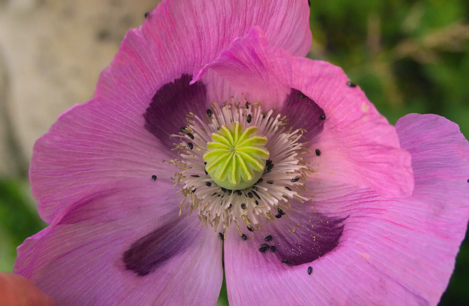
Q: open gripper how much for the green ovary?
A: 1.5 centimetres
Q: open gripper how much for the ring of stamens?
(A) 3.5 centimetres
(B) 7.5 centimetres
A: A
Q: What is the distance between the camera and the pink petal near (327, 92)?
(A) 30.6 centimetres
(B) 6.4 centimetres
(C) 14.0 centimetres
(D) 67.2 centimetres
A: C
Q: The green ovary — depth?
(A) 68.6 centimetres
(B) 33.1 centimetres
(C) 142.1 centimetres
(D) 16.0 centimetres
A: D
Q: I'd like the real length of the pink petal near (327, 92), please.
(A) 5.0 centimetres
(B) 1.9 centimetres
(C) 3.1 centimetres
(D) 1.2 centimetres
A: A
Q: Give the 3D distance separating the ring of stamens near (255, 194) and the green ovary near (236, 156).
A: 1.6 centimetres
